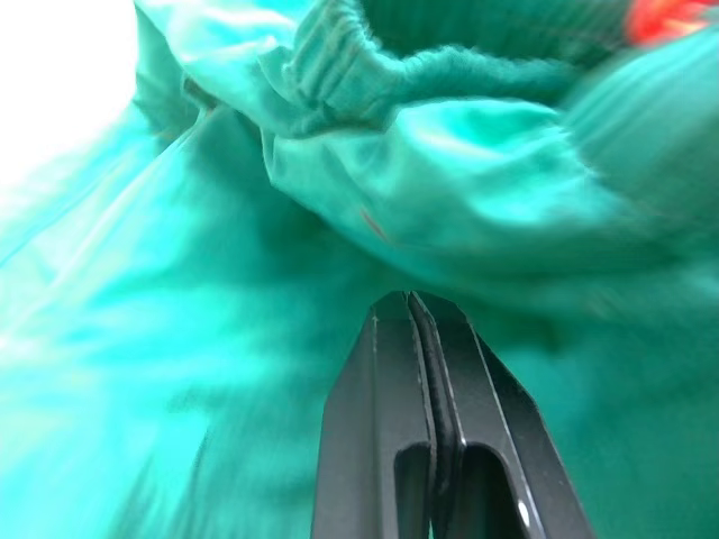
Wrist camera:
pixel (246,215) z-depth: 4.7 inches.
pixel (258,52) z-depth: 3.9 inches.
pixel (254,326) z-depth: 4.1 inches.
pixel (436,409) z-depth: 2.5 inches.
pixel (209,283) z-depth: 4.4 inches.
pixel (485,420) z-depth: 2.4 inches.
